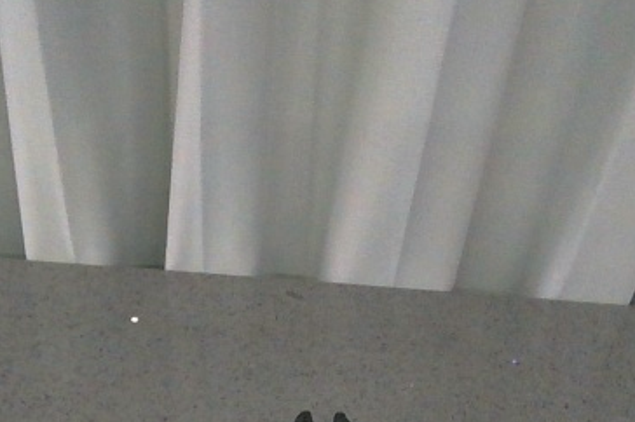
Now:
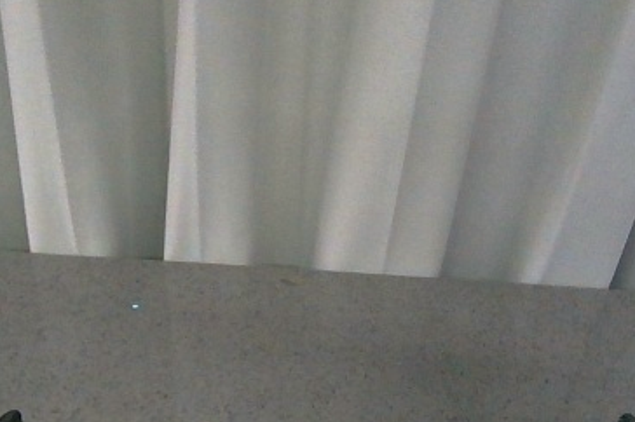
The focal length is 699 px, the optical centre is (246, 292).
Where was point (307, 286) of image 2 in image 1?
[315, 299]
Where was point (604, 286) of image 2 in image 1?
[625, 303]
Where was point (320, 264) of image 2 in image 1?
[328, 276]
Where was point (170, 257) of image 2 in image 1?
[171, 266]
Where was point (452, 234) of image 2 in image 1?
[467, 246]
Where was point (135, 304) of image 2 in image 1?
[134, 317]
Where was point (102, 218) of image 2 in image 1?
[101, 225]
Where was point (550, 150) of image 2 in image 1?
[572, 161]
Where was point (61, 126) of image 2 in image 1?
[59, 130]
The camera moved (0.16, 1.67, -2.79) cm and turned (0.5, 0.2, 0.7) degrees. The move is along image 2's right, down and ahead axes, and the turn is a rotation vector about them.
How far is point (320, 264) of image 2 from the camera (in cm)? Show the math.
Same point in image 1: (328, 276)
Lens distortion: small
Corrected for the turn = (328, 276) rotated by (-0.5, -0.2, -0.7) degrees = (325, 281)
Parallax in y = 281 - 264 = 17 px
Pixels from centre = 281 - 292 = -11 px
Depth = (focal length * move down - pixels from centre * move ahead) / parallax = (699 * 1.67 - (-11) * (-2.79)) / 17 = (1167.33 - 30.69) / 17 = 1136.64 / 17 = 66.9 cm
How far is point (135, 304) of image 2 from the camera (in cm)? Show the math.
Same point in image 1: (134, 317)
Lens distortion: small
Corrected for the turn = (134, 317) rotated by (-0.5, -0.2, -0.7) degrees = (132, 325)
Parallax in y = 325 - 304 = 21 px
Pixels from centre = 325 - 292 = 33 px
Depth = (focal length * move down - pixels from centre * move ahead) / parallax = (699 * 1.67 - 33 * (-2.79)) / 21 = (1167.33 - (-92.07)) / 21 = 1259.4 / 21 = 60.0 cm
